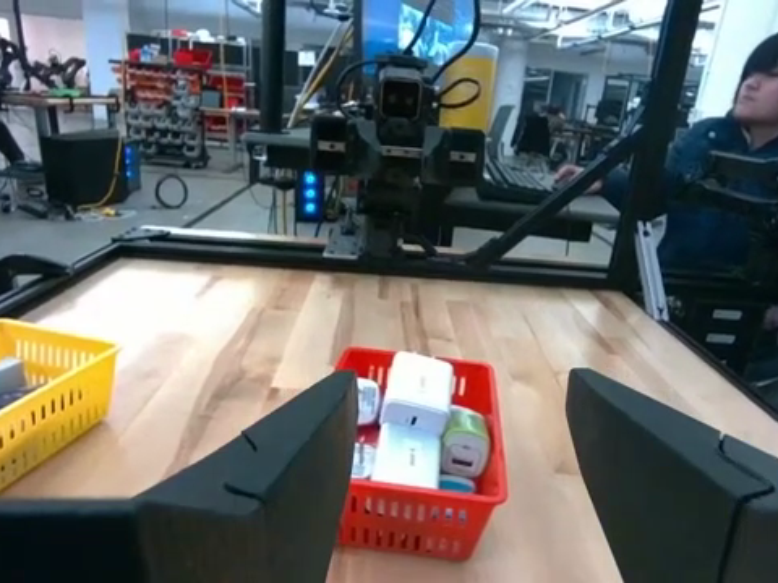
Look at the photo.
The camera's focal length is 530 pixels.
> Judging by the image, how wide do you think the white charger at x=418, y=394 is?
0.037m
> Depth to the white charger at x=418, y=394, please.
0.299m
